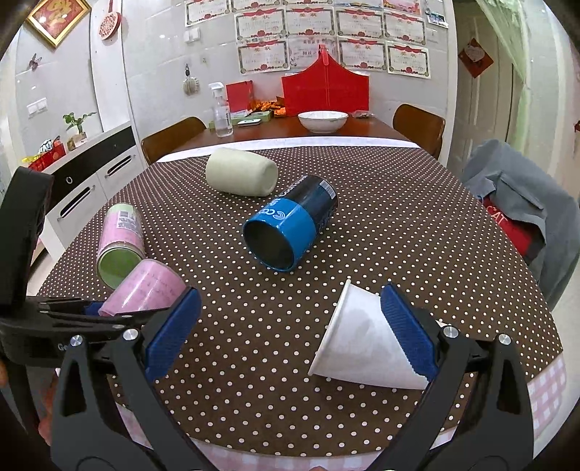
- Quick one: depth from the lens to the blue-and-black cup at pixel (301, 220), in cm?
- Around 21.8 cm.
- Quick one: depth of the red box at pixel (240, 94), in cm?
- Around 98.3 cm.
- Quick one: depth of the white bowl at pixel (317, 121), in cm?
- Around 64.5 cm.
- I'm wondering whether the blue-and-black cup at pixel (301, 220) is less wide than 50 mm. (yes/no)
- no
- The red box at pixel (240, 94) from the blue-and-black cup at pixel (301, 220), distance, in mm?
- It comes to 1042 mm.
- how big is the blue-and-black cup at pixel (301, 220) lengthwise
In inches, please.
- Around 4.7 in long.
